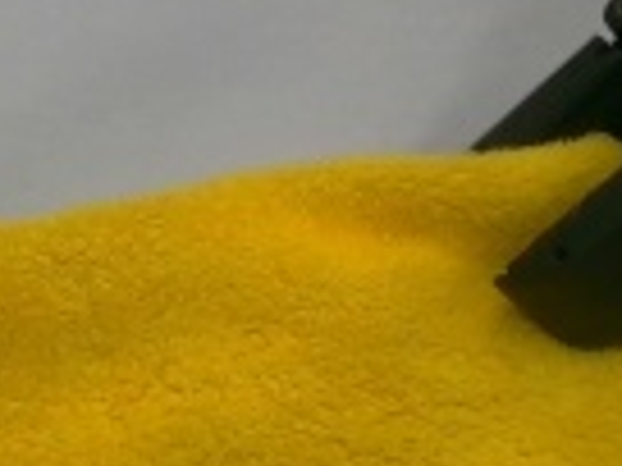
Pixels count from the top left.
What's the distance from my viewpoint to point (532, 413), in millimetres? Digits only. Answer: 162
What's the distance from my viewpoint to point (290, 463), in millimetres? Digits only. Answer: 152
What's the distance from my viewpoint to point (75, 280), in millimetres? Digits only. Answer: 160
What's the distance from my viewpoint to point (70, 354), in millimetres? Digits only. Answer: 157
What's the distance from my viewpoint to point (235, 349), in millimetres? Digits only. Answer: 161
